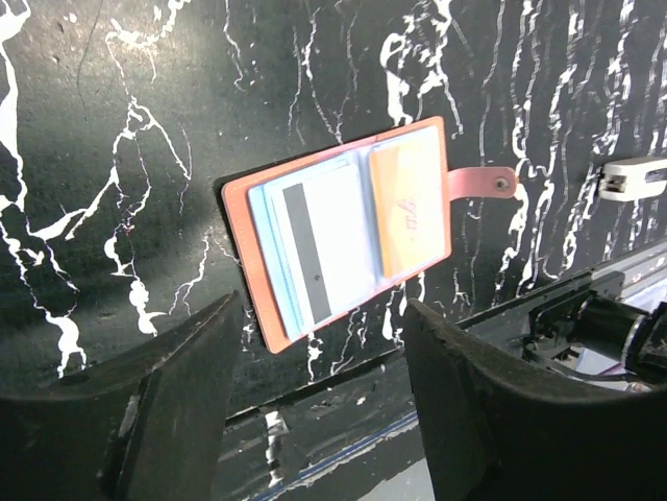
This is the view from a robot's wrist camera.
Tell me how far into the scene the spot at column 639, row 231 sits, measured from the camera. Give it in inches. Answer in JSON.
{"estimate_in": 20.6}
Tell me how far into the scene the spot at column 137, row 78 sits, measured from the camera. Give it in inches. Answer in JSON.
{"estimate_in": 6.7}
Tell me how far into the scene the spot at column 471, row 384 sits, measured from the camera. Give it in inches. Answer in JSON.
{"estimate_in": 3.2}
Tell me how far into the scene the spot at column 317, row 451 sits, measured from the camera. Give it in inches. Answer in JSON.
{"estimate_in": 11.7}
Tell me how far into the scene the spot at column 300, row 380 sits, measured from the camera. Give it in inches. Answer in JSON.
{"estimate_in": 10.5}
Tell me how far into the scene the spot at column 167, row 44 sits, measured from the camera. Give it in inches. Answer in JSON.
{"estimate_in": 6.9}
